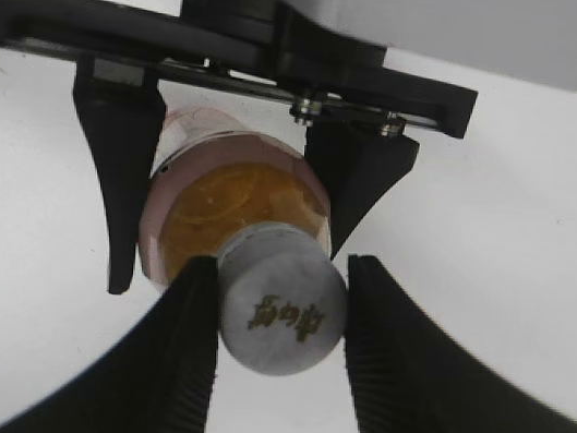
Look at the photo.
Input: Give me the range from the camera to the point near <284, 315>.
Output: Roughly 11.3 centimetres
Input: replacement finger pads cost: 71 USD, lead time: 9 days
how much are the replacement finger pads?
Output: 71 USD
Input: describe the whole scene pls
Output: Black gripper fingers come in from the bottom edge on either side of a round grey piece with darker markings on its face. Behind it is a pale pinkish rounded object with an orange-brown area, flanked by two more black fingers hanging from a dark bar with screws. The background is plain and pale.
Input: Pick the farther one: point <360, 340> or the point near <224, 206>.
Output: The point near <224, 206>
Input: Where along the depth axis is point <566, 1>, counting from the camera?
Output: Roughly 9.3 centimetres
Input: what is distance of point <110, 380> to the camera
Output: Roughly 7.5 centimetres
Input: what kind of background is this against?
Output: A plain, pale whitish-grey surface.
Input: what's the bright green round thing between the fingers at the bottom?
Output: It's grey, not green.
